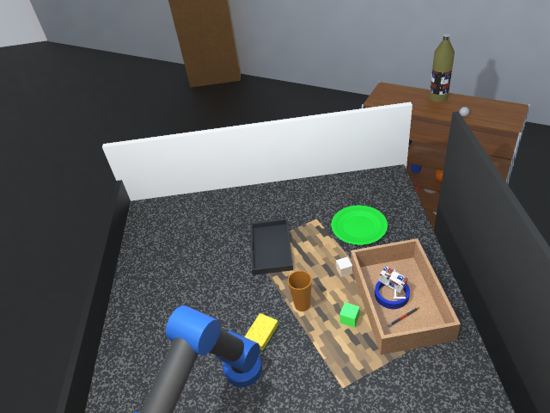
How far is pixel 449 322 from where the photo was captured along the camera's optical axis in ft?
4.133

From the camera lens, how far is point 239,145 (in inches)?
66.58

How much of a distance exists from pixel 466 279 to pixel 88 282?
6.471ft

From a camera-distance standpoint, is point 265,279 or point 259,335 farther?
point 265,279

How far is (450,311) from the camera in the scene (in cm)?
123.6

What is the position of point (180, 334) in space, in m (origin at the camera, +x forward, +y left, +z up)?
(0.954, 0.186, -0.250)

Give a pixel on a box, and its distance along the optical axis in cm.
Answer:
(393, 279), 133.7 cm

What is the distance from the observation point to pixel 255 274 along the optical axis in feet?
4.882

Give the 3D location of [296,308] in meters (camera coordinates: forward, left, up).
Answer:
(1.373, -0.062, -0.288)

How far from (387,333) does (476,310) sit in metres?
0.579

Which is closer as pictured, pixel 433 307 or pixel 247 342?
pixel 247 342

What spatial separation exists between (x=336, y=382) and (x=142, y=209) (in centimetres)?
95.4

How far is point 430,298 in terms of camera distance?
1.356 m

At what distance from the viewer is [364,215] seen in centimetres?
162.1

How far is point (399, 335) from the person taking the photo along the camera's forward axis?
120.2cm

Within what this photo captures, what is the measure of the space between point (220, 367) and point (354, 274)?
1.527ft

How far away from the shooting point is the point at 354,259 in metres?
1.395

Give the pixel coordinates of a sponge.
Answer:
[262,330]

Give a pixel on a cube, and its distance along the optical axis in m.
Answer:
(344, 267), 1.427 m

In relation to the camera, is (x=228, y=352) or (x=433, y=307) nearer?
(x=228, y=352)
